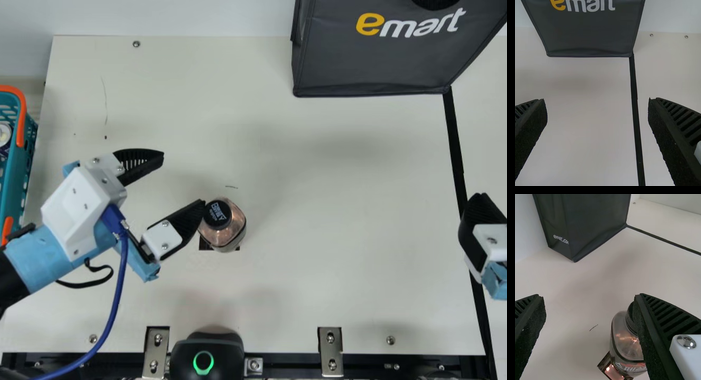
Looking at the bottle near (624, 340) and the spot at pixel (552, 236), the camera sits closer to the bottle near (624, 340).
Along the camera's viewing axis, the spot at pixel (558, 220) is 38.0 centimeters out.
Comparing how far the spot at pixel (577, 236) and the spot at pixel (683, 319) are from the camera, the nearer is the spot at pixel (683, 319).
